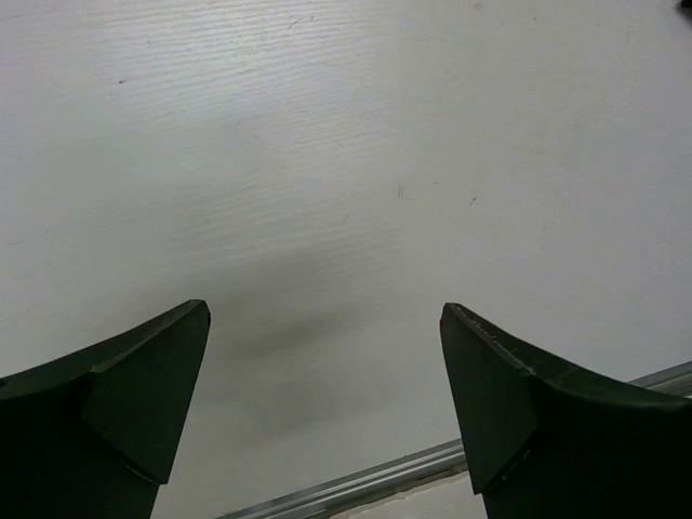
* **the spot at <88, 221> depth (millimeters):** 237
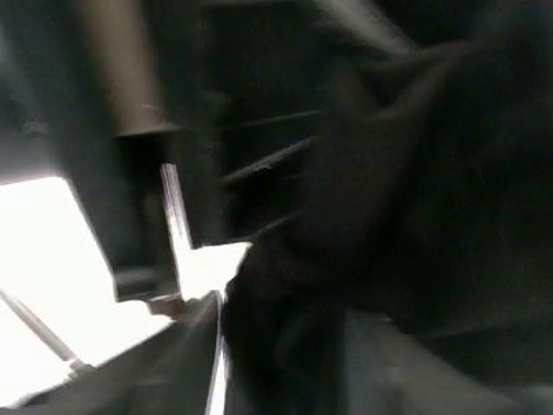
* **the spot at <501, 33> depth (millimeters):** 132
